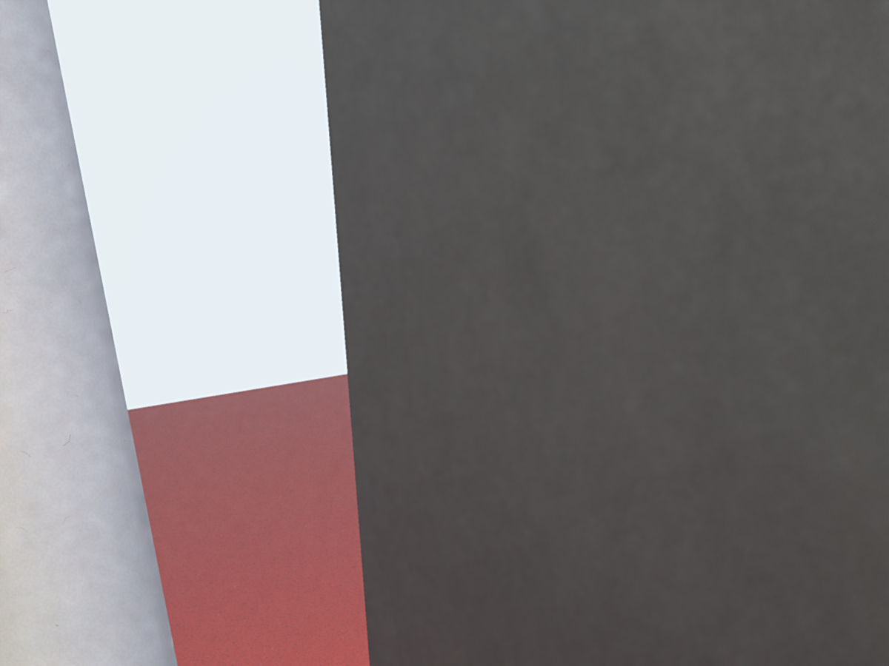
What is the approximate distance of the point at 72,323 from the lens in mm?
359

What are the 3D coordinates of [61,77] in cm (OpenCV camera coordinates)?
(-10.9, -7.2, 37.1)

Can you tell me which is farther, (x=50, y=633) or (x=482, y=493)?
(x=482, y=493)

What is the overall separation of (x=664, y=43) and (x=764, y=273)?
116 millimetres

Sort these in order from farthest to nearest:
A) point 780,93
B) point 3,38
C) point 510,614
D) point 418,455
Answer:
point 418,455
point 510,614
point 780,93
point 3,38

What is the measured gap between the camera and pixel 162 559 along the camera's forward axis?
11.129 feet

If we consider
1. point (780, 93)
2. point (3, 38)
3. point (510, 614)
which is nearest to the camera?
point (3, 38)

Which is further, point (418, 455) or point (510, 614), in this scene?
point (418, 455)

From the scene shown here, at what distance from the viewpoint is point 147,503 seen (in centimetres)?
387.8

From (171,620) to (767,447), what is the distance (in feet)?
8.57

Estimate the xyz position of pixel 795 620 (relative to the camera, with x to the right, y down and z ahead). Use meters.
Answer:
(0.149, 0.122, 0.555)

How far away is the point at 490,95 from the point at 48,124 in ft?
1.30

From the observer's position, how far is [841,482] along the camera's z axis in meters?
0.52

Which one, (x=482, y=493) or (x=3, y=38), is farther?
(x=482, y=493)

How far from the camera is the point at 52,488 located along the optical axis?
0.35m

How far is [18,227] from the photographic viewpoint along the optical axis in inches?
13.77

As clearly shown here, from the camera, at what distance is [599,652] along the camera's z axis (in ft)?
2.30

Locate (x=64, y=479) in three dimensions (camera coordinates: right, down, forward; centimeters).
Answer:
(-10.3, 4.0, 35.6)

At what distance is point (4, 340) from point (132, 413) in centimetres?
483.1

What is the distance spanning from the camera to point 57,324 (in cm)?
35.5

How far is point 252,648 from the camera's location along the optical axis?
2.80 meters

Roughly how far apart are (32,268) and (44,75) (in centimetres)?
5.4

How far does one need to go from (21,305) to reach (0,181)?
3.3 cm
